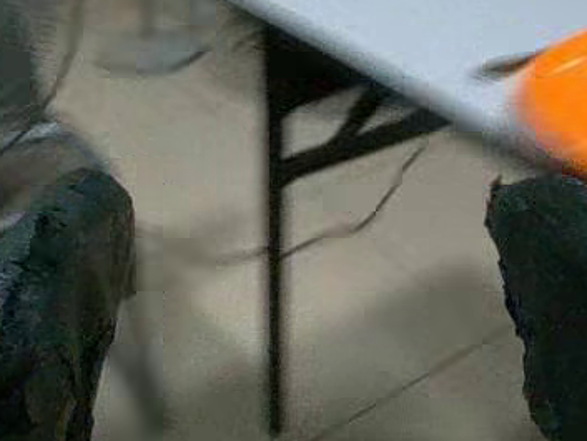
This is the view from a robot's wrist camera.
### Give the depth of the point at x=168, y=421 relative to the camera.
41.0 inches

### what depth is the point at x=542, y=67 at
16.2 inches

### depth of the point at x=80, y=243
3.1 inches

